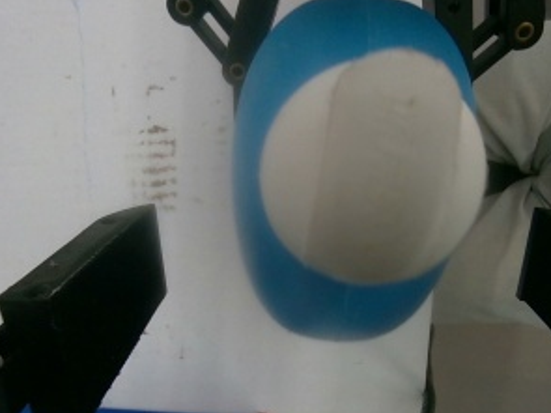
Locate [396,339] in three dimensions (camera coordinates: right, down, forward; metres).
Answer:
(0.108, 0.118, 0.352)

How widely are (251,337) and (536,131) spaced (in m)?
0.382

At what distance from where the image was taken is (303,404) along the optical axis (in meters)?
0.368

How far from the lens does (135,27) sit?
0.337 m

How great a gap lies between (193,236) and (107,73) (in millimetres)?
152

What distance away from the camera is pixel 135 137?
0.349m

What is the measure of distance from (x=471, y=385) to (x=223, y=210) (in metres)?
1.032

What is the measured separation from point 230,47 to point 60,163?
0.943ft

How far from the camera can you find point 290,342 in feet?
1.183

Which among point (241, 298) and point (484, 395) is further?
point (484, 395)

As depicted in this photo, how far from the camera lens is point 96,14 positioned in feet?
1.112

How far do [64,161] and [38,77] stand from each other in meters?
0.072

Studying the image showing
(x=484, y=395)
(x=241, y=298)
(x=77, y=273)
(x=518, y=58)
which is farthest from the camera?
(x=484, y=395)

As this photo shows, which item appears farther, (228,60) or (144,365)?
(144,365)

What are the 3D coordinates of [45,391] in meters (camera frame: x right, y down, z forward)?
(-0.038, 0.031, 0.069)

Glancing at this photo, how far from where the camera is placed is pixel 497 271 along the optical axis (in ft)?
1.510

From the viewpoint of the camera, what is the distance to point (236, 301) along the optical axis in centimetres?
36.0

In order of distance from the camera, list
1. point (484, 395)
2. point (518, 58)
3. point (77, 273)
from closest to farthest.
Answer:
point (77, 273)
point (518, 58)
point (484, 395)

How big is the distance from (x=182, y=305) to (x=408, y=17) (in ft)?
1.087

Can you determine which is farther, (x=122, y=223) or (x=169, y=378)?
(x=169, y=378)

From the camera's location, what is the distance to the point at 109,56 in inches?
13.48

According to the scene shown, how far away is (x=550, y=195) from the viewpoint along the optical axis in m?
0.459

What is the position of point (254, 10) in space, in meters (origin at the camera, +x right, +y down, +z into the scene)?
(-0.006, -0.057, 0.119)
